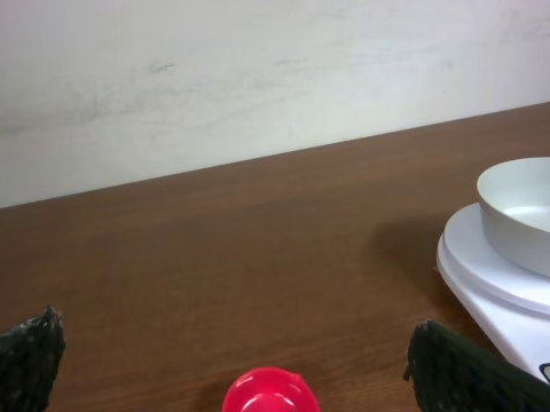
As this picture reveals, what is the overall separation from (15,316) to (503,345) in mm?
425

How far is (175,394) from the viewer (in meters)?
0.268

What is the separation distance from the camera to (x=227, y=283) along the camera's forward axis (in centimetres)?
36.7

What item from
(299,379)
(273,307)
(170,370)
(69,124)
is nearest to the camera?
(299,379)

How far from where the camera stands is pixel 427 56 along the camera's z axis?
603 mm

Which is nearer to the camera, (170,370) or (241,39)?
(170,370)

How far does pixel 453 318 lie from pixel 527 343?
0.057 meters

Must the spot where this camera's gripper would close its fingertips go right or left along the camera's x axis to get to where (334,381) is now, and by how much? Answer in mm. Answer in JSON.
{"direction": "right", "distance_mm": 51}

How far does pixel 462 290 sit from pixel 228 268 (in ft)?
0.694

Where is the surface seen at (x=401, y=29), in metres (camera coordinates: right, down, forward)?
(0.188, -0.266, 0.574)

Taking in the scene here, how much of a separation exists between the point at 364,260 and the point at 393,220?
7.8 centimetres

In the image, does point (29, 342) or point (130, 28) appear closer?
point (29, 342)

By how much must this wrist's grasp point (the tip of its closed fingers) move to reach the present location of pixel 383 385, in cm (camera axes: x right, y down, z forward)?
(8.3, 8.9, 16.7)

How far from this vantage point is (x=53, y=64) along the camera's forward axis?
498 mm

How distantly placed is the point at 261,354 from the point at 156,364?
85 mm

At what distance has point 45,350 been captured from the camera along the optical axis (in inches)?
3.24

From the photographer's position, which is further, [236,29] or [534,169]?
[236,29]

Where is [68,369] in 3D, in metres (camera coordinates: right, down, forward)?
(-0.172, 0.136, 0.293)

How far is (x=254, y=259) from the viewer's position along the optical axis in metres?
0.395

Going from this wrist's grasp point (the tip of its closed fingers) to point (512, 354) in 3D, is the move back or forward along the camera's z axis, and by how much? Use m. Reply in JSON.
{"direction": "forward", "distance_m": 0.156}

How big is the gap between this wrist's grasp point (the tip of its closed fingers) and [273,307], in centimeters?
24.6

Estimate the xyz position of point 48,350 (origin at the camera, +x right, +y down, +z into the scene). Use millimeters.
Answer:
(-54, 35, 84)

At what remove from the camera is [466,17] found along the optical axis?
0.586 m

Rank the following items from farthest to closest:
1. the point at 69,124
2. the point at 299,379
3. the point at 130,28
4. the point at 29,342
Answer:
the point at 69,124
the point at 130,28
the point at 299,379
the point at 29,342

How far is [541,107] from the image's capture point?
0.674 metres

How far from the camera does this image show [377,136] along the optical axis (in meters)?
0.647

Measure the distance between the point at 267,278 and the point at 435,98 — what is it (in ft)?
1.506
